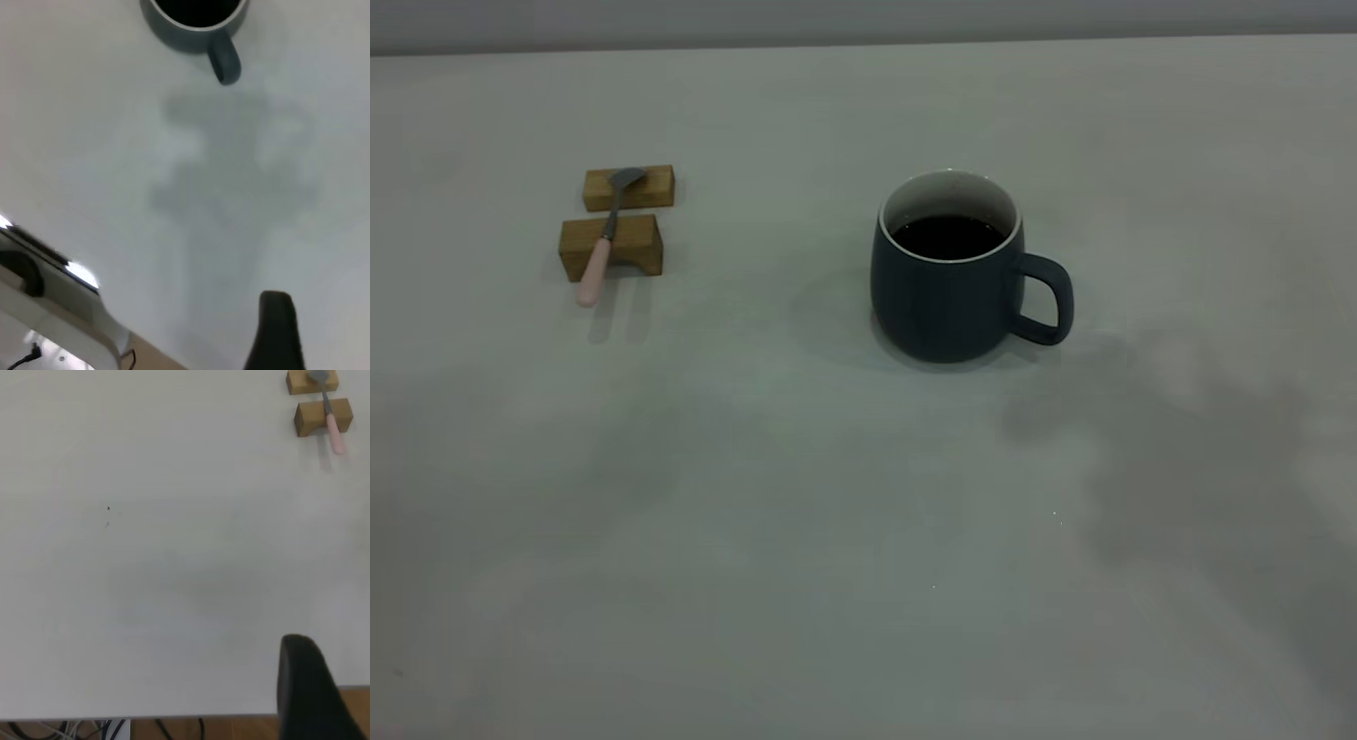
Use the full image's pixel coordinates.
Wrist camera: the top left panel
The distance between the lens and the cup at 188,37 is 414 millimeters.
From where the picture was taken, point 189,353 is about 516 millimeters away.
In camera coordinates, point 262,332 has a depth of 100 millimeters.
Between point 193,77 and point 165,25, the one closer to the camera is point 165,25.
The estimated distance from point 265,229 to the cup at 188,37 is 205 millimeters.
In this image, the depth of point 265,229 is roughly 504 millimeters.
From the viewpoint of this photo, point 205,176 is 494 millimeters away.
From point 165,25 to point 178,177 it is 149 millimeters.
